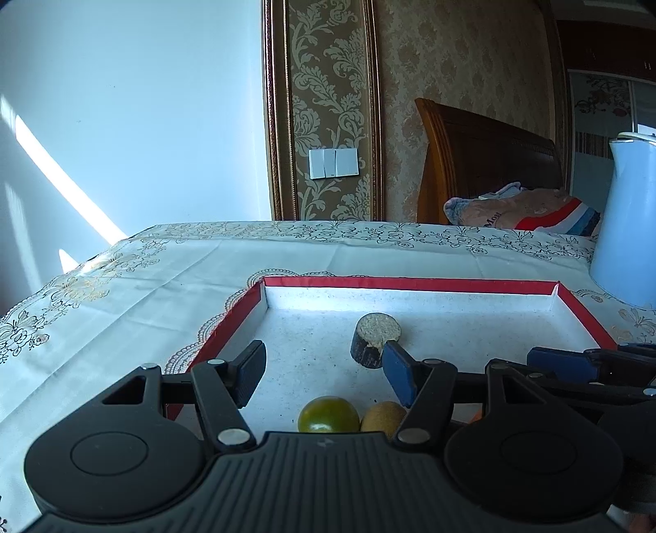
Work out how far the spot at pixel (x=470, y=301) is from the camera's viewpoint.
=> 277 millimetres
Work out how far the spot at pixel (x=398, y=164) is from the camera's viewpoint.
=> 1114 millimetres
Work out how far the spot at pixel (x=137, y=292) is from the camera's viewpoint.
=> 355 millimetres
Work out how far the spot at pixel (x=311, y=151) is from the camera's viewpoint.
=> 863 millimetres
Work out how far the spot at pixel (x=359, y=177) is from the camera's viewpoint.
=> 983 millimetres
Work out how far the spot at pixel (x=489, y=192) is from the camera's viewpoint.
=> 1282 millimetres
